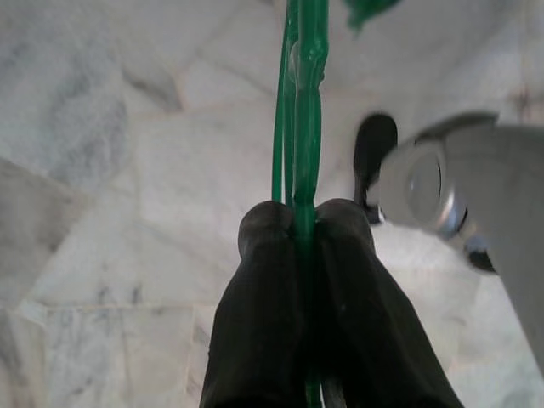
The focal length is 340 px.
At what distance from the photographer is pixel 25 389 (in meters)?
0.76

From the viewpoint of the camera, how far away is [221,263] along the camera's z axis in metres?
0.67

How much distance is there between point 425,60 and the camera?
1.877ft

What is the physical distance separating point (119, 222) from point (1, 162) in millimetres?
244

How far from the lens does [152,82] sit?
598 mm

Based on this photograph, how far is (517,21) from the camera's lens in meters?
0.56

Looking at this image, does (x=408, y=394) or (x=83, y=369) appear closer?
(x=408, y=394)

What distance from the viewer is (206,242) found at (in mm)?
661

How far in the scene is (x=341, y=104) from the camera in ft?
1.95

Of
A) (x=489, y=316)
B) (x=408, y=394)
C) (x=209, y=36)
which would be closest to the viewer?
(x=408, y=394)

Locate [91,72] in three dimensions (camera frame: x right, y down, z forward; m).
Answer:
(-0.321, -0.235, 0.596)

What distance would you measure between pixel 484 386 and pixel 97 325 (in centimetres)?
82.7

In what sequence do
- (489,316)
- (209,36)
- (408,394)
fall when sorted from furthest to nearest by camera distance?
(489,316)
(209,36)
(408,394)

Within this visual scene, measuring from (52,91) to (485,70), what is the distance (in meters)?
0.76

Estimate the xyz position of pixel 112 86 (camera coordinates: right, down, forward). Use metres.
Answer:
(-0.286, -0.212, 0.600)

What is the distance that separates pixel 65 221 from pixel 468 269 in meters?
0.78

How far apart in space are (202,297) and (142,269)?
0.13m

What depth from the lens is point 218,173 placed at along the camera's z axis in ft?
2.07

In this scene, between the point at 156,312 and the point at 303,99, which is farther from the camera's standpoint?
the point at 156,312

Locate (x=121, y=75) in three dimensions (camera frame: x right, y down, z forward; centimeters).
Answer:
(-26.9, -23.0, 59.6)

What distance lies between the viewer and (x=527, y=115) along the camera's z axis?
0.59 metres

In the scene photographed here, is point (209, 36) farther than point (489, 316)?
No

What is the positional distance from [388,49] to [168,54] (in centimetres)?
37.2
